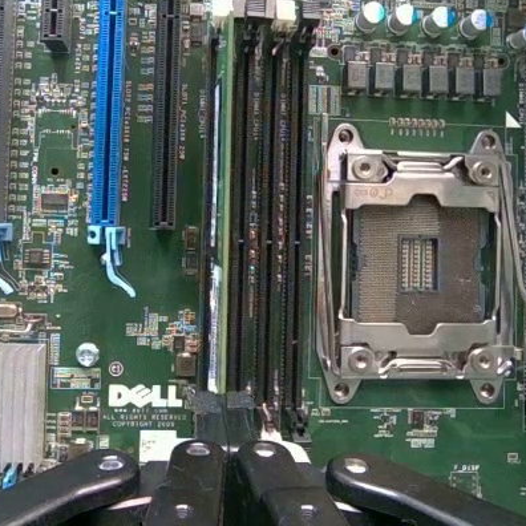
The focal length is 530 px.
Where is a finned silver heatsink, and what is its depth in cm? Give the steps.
Pixel: (11, 432)
Edges: (10, 464), (14, 344)
Span in the image = √((14 − 10)² + (464 − 344)²) = 120 px
Physical span ≈ 4.1 cm
Depth = focal length × physical span / span in the image = 530 × 4.1 / 120 = 18.1 cm
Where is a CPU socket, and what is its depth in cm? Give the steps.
Pixel: (417, 239)
Edges: (419, 152), (419, 379)
Span in the image = 379 − 152 = 227 px
Physical span ≈ 8.4 cm
Depth = focal length × physical span / span in the image = 530 × 8.4 / 227 = 19.6 cm
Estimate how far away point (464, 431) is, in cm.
19.5
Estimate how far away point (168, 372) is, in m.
0.19
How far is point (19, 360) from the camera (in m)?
0.18
